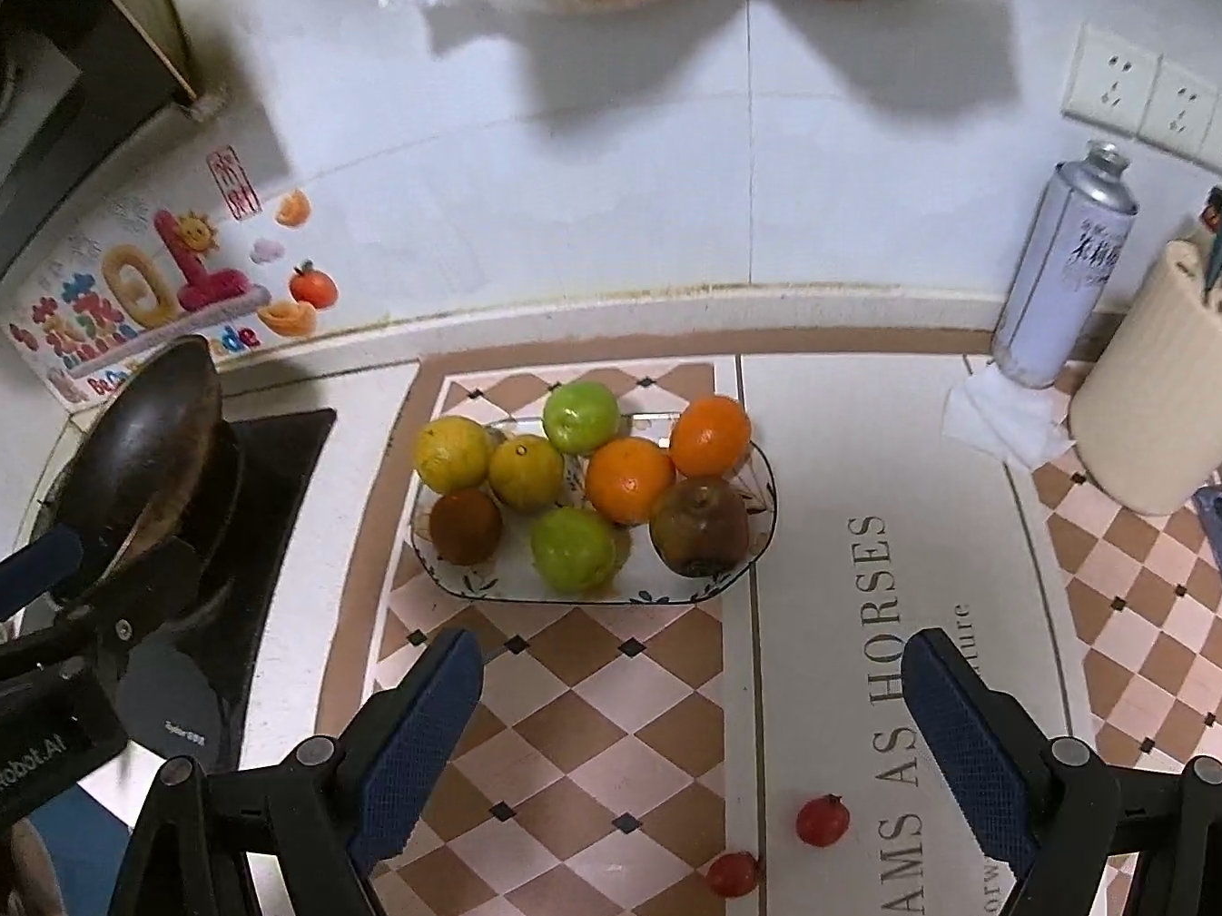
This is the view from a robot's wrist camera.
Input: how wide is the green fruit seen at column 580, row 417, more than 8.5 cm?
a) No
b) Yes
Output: a) No
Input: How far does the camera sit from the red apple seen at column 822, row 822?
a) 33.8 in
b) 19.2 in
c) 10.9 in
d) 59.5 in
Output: c) 10.9 in
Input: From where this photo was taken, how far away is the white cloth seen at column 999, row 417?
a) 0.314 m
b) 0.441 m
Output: b) 0.441 m
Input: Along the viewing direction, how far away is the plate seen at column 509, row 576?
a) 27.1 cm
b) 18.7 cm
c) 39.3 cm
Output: c) 39.3 cm
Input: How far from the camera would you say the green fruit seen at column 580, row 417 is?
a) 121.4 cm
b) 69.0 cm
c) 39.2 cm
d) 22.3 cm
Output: c) 39.2 cm
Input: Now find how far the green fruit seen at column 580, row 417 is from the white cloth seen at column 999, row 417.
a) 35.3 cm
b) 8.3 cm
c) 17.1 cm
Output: a) 35.3 cm
